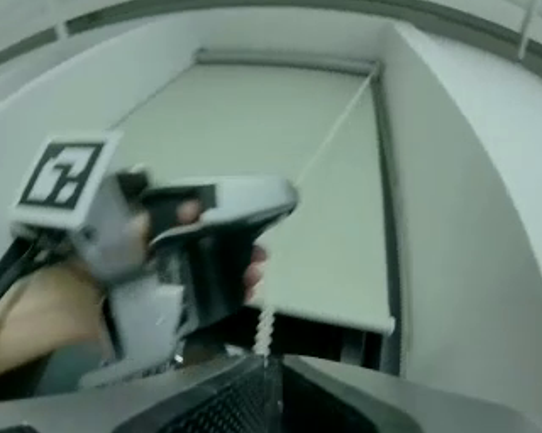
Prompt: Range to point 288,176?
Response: roughly 51.8 centimetres

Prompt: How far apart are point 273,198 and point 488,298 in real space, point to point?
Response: roughly 20.8 centimetres

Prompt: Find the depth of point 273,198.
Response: roughly 18.3 centimetres

